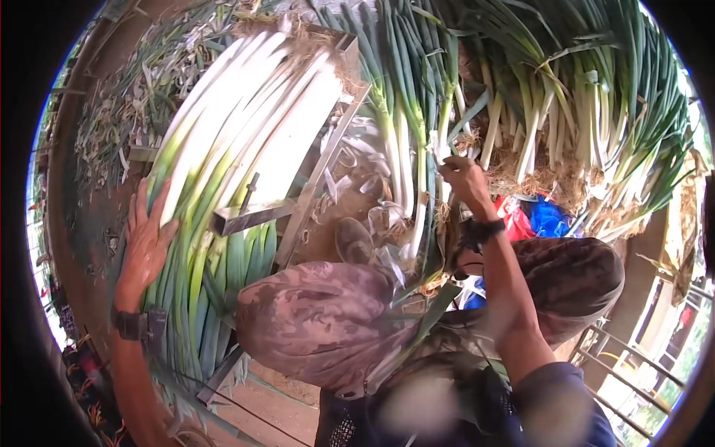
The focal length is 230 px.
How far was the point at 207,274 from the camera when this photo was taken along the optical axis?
0.281 meters

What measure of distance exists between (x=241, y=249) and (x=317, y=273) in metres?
0.124

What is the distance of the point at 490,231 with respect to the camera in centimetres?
34.4

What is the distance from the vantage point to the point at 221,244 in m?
0.290

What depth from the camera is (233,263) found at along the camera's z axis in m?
0.295

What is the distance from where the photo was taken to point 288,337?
0.714ft

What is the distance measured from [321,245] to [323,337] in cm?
46.3

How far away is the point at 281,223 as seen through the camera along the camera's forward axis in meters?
0.512

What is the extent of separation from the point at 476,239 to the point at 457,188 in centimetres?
10.0

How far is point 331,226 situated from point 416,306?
15.02 inches

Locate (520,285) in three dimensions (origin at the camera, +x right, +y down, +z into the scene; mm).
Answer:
(234, 92, 302)

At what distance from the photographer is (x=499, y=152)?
2.015 ft

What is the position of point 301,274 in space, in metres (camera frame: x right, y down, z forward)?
(-0.101, 0.066, 0.305)

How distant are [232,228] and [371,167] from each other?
18.48 inches

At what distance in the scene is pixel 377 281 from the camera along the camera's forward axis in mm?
479

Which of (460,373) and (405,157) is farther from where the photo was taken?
(405,157)

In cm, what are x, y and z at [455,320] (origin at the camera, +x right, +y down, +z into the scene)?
(15.9, 18.0, 39.7)

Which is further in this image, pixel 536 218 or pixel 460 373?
pixel 536 218

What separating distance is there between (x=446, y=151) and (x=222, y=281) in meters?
0.632

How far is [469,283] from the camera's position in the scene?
0.697m
